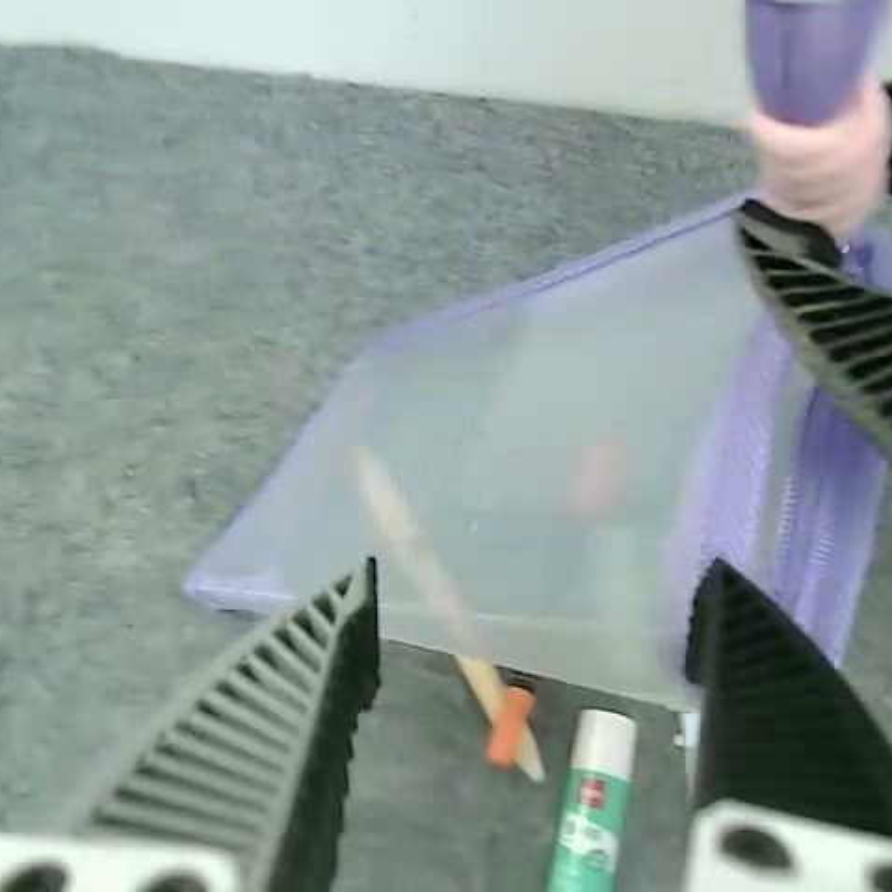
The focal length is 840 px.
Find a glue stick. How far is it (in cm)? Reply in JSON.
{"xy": [606, 734], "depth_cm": 30.3}
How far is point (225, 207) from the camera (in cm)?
38.4
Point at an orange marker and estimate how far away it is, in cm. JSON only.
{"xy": [511, 723], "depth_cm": 29.1}
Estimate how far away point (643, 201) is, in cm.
43.0
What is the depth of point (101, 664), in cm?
29.2
